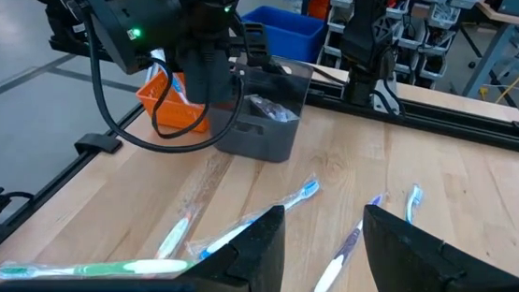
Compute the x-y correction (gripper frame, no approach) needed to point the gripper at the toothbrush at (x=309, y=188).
Right by 0.9 cm; down by 12.2 cm.
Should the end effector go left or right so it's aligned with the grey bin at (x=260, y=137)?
Left.
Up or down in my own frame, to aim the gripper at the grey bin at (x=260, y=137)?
Down.
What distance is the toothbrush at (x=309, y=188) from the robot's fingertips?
31.1 cm.
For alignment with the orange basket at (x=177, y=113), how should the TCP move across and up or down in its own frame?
Left by 19.4 cm; down by 3.4 cm.
